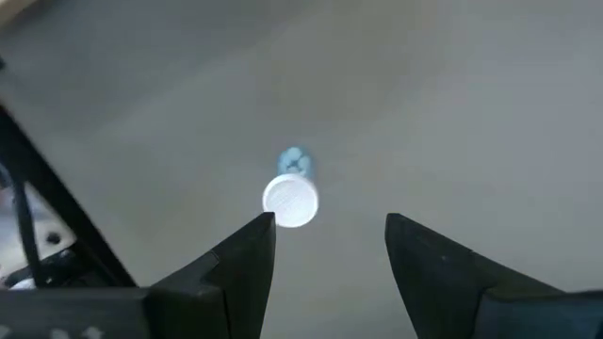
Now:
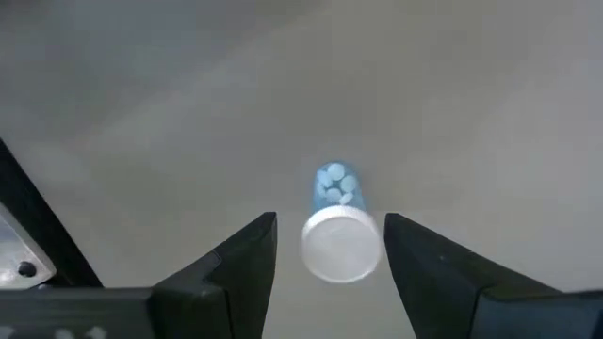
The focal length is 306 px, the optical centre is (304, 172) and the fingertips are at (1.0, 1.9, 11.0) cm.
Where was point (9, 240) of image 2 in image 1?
[39, 214]
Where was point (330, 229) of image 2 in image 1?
[283, 188]
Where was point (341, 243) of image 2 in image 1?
[290, 198]
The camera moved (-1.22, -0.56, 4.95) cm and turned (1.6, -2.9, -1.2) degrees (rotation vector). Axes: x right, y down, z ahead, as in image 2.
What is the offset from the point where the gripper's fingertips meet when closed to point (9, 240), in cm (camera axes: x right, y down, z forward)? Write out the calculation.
In image 1: (39, 214)
Lens distortion: small
With the camera's turn undone = (39, 214) rotated by (-1.6, 2.9, 1.2) degrees = (63, 216)
Disparity in x = 63 - 9 = 54 px
Pixels from centre = 63 - 304 = -241 px
Depth = (focal length × move right - pixels from centre × move ahead) / disparity = (306 × (-1.22) - (-241) × 4.95) / 54 = (-373.32 - (-1192.95)) / 54 = 819.63 / 54 = 15.2 cm
Right of the camera ≈ -14.8 cm
Down from the camera ≈ 3.4 cm
From the fingertips = (right, down, depth) - fingertips = (-14.8, 3.4, 15.2) - (1.0, 1.9, 11.0) = (-15.8, 1.5, 4.2) cm
Would closing now pinch that exact spot? no
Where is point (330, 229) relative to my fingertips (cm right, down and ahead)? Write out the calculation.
In image 1: (283, 188)
Lens distortion: small
With the camera's turn undone = (283, 188) rotated by (-1.6, 2.9, 1.2) degrees = (298, 196)
Disparity in y = 196 - 229 = -33 px
Pixels from centre = 196 - 172 = 24 px
Depth = (focal length × move down - pixels from centre × move ahead) / disparity = (306 × (-0.56) - 24 × 4.95) / (-33) = (-171.36 - 118.8) / (-33) = -290.16 / (-33) = 8.8 cm
Right of the camera = (x - centre x) × depth / focal length = (330 - 304) × 8.8 / 306 = 0.7 cm
Down from the camera = (y - centre y) × depth / focal length = (229 - 172) × 8.8 / 306 = 1.6 cm
From the fingertips = (right, down, depth) - fingertips = (0.7, 1.6, 8.8) - (1.0, 1.9, 11.0) = (-0.3, -0.3, -2.2) cm
Would closing now pinch that exact spot? yes
